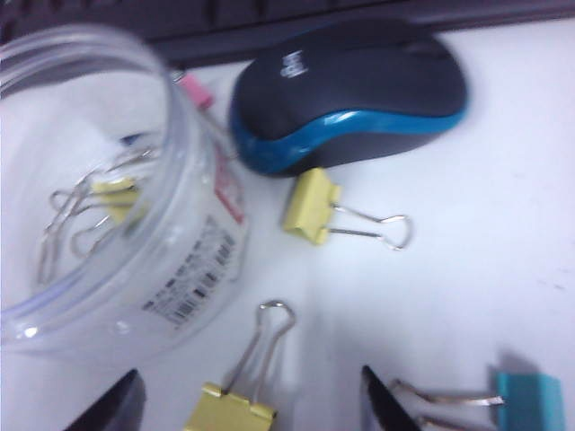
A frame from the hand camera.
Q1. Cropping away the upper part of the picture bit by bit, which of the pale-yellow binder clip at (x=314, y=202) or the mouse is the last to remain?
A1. the pale-yellow binder clip

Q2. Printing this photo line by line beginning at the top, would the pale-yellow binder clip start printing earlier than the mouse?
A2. no

